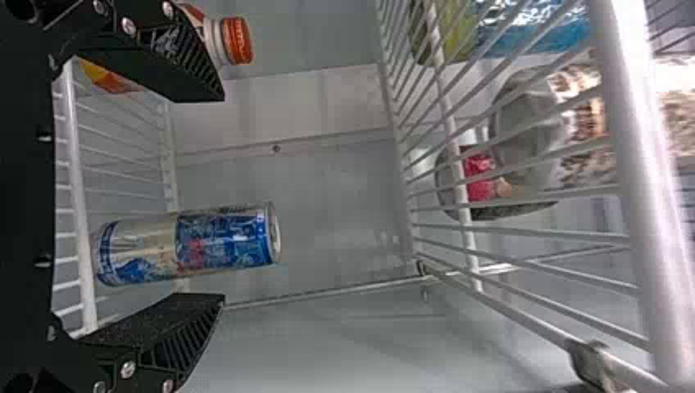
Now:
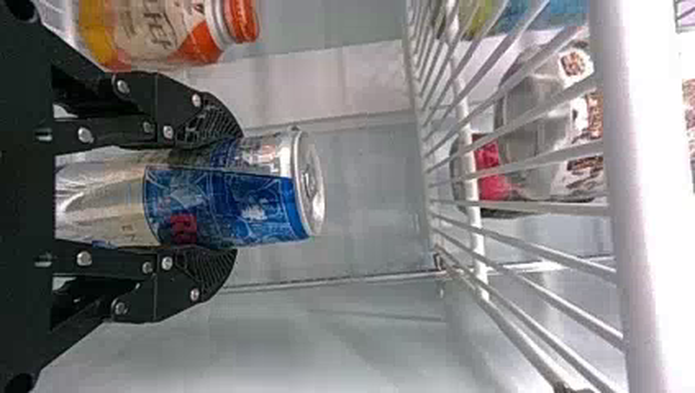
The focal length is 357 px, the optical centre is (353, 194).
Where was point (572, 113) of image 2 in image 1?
[563, 122]
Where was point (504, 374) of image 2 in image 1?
[511, 350]
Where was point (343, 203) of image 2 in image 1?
[327, 217]
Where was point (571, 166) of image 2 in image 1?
[564, 162]
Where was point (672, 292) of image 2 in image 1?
[669, 240]
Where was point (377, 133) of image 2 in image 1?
[357, 149]
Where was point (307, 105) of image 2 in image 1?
[289, 124]
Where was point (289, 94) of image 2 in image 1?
[271, 113]
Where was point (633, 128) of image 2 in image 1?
[634, 124]
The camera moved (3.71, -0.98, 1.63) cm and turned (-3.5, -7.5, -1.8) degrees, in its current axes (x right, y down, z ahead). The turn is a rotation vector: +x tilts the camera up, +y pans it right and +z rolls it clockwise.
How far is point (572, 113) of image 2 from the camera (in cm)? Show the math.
Match in image 1: (563, 122)
Lens distortion: small
Corrected for the turn = (563, 122) rotated by (3.5, 7.5, 1.8) degrees = (638, 99)
Shift in x = 638 - 572 = 66 px
Pixels from centre = 638 - 353 = 285 px
Depth = (focal length * move right - pixels from centre * move ahead) / shift = (357 * 3.71 - 285 * 1.63) / 66 = (1324.47 - 464.55) / 66 = 859.92 / 66 = 13.0 cm
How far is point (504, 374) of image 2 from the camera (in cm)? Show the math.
Match in image 1: (511, 350)
Lens distortion: small
Corrected for the turn = (511, 350) rotated by (3.5, 7.5, 1.8) degrees = (561, 340)
Shift in x = 561 - 504 = 57 px
Pixels from centre = 561 - 353 = 208 px
Depth = (focal length * move right - pixels from centre * move ahead) / shift = (357 * 3.71 - 208 * 1.63) / 57 = (1324.47 - 339.04) / 57 = 985.43 / 57 = 17.3 cm
